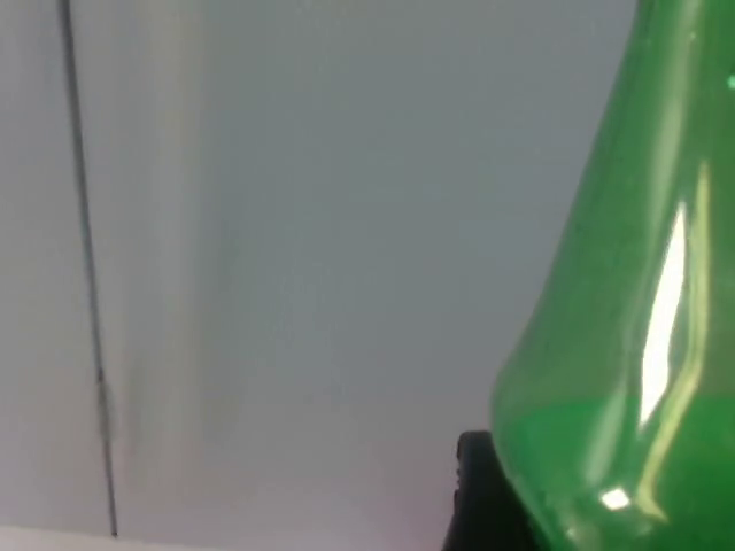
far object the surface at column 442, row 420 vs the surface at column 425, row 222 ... the surface at column 442, row 420
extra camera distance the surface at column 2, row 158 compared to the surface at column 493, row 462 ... 0.192 m
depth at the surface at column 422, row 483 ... 0.419 m
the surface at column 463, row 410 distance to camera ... 0.379 m
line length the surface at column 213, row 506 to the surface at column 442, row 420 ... 0.158 m
